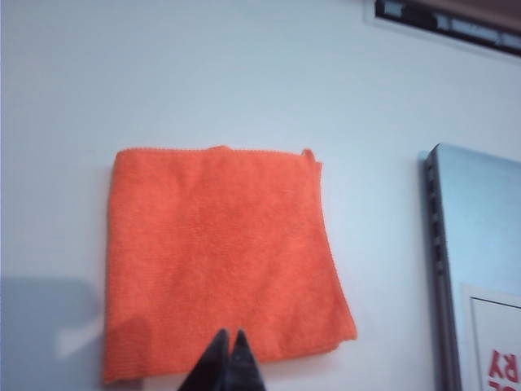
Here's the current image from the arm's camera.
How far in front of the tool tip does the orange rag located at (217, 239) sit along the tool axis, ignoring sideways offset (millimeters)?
139
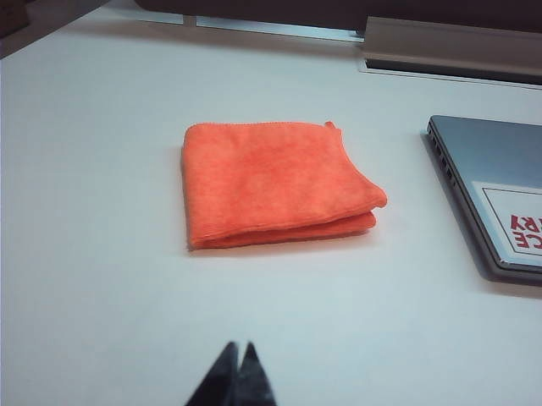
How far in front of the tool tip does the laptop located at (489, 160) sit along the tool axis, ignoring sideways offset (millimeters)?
278
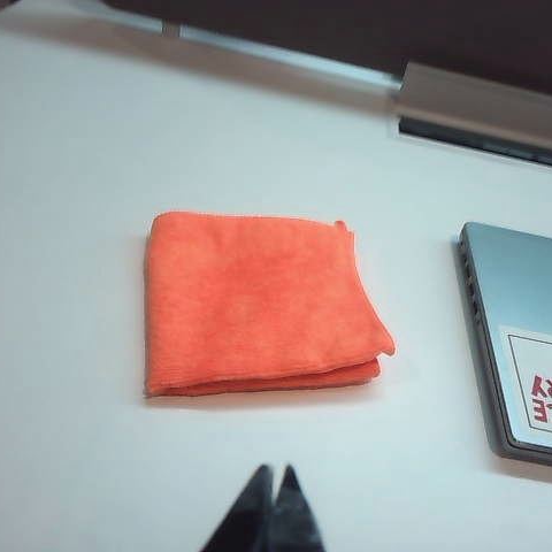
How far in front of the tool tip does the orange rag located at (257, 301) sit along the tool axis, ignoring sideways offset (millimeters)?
231
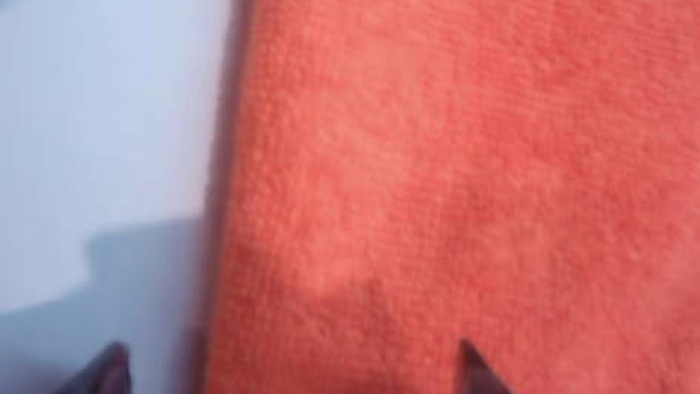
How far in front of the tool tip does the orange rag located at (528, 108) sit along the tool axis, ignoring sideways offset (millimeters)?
51
